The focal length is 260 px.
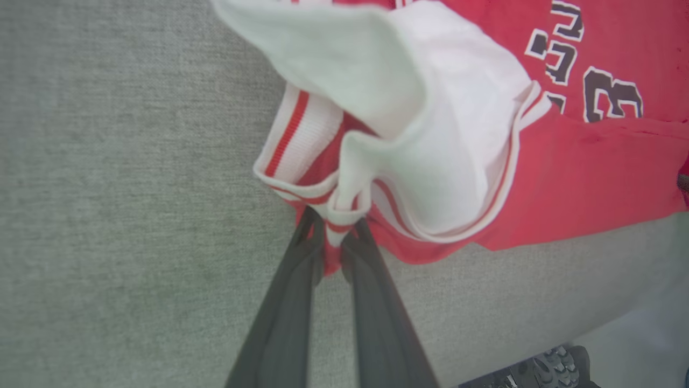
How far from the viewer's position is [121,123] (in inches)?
3.85

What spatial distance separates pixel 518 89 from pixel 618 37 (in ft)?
0.465

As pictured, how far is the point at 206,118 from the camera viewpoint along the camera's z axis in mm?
107

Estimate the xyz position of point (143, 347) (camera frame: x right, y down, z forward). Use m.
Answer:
(-0.082, 0.067, 0.104)

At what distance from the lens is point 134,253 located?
100 mm

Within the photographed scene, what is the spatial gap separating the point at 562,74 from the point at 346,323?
19.7 cm

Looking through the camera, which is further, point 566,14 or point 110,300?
point 566,14

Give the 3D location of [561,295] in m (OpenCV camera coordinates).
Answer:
(0.159, 0.081, 0.185)

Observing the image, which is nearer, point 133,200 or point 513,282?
point 133,200

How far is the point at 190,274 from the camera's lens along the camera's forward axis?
10.7 centimetres

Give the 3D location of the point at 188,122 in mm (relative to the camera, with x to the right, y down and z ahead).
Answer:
(-62, -24, 105)

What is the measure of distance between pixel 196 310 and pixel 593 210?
0.246m

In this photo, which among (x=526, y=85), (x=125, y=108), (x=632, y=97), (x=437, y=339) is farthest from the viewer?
(x=632, y=97)

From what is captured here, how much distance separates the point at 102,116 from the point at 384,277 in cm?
11.6

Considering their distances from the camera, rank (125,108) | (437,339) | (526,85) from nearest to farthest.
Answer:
(125,108) < (526,85) < (437,339)

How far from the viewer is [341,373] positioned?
13.3 cm

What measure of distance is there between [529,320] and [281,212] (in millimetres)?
186

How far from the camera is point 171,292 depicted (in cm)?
10.5

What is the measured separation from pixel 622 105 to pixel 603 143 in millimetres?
41

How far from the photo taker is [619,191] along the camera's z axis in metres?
0.180

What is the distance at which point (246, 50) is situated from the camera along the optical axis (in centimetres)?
11.1

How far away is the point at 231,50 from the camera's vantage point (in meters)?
0.110

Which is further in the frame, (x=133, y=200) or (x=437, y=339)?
(x=437, y=339)
